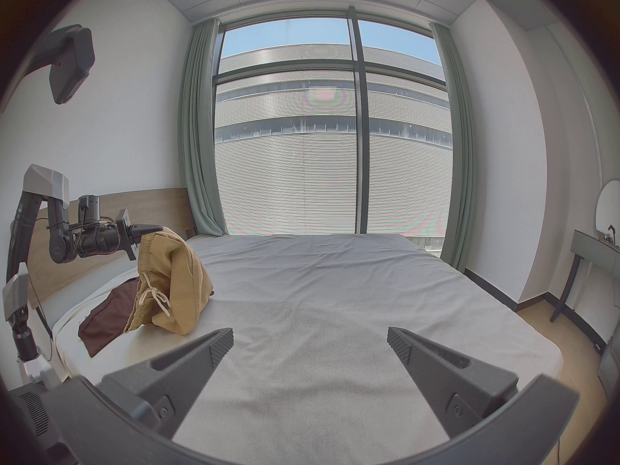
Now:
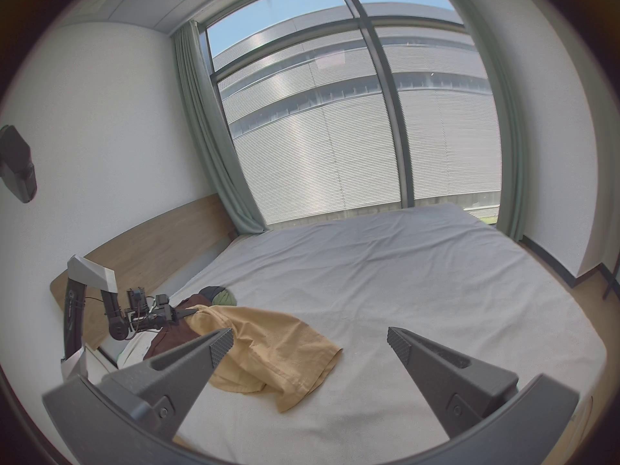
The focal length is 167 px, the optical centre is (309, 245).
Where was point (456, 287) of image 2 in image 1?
[392, 292]
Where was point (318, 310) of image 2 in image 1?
[263, 299]
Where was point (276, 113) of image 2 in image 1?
[259, 130]
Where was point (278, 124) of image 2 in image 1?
[259, 141]
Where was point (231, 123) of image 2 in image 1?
[217, 127]
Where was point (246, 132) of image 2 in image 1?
[228, 140]
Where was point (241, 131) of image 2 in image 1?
[222, 138]
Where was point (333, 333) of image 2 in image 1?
[274, 318]
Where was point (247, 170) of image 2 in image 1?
[219, 173]
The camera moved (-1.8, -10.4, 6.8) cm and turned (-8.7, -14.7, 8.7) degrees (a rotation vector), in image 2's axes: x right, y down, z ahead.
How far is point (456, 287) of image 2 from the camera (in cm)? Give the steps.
Same point in image 1: (392, 292)
Lens distortion: too large to triangulate
Depth ~ 43.4 cm
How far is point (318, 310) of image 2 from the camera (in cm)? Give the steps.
Same point in image 1: (263, 299)
Lens distortion: small
Without the rotation = (263, 299) rotated by (8.7, 14.7, -8.7) degrees = (314, 274)
Shift in y = 274 - 310 = -36 px
Pixels from centre = 274 - 245 = 29 px
Depth = (focal length * move down - pixels from centre * move ahead) / shift = (167 * (-10.4) - 29 * 6.8) / (-36) = (-1736.8 - 197.2) / (-36) = -1934 / (-36) = 53.7 cm
